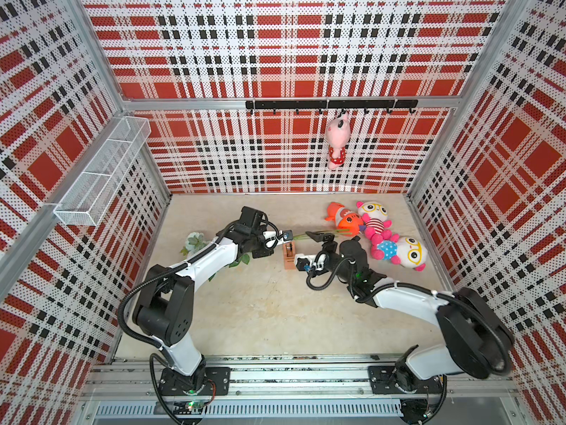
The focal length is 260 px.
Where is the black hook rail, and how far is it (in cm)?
(252, 105), 89.6 cm
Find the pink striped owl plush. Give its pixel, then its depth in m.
(374, 215), 1.063 m
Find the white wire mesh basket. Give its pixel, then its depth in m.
(126, 141), 0.796 m
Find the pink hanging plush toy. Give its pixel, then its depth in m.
(338, 130), 0.915 m
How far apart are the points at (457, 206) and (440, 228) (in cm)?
13.5
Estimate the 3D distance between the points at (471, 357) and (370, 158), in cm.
87.3
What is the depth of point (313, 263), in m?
0.71
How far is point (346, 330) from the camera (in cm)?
84.7
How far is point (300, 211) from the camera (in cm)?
118.1
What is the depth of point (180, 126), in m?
1.00
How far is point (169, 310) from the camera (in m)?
0.47
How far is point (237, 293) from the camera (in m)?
0.93
